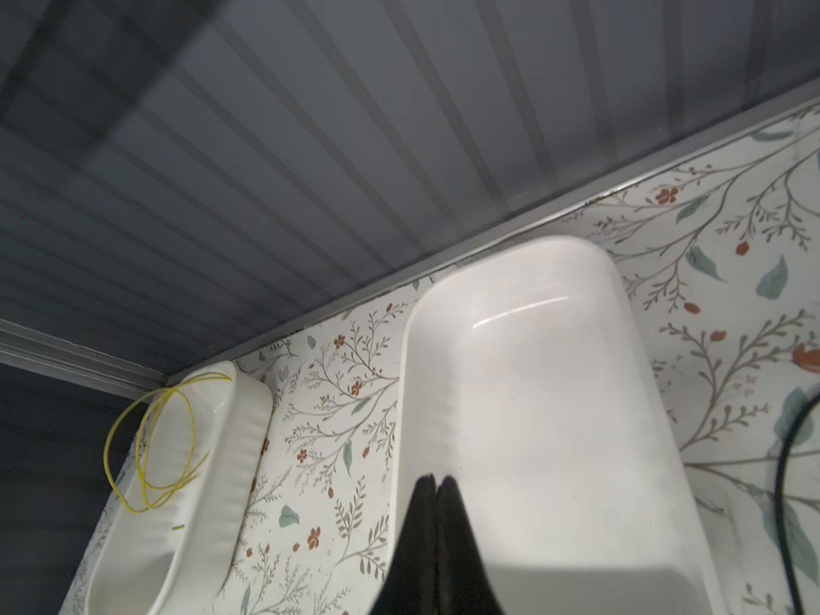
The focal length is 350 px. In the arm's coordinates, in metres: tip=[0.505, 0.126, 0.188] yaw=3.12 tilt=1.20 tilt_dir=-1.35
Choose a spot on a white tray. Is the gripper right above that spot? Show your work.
White tray: at (522, 372)
Where the gripper would land: (580, 544)
Offset right in the image ~ -0.015 m
Offset up in the image ~ 0.110 m
Image right, in the arm's axes = (cos(yaw), sin(yaw)) = (cos(3.12), sin(3.12)) = (-1.000, 0.022)
Image up, in the arm's axes = (-sin(yaw), cos(yaw)) = (-0.022, -1.000)
Move = offset right * image right + offset up * image up = -0.015 * (-1.000, 0.022) + 0.110 * (-0.022, -1.000) = (0.013, -0.110) m
Target = tip + move = (0.505, 0.126) + (0.013, -0.110) = (0.518, 0.016) m
Length of the move = sqrt(0.013**2 + (-0.110)**2) = 0.111 m
Lined up (within 0.02 m)? 0.111 >= 0.02, so no
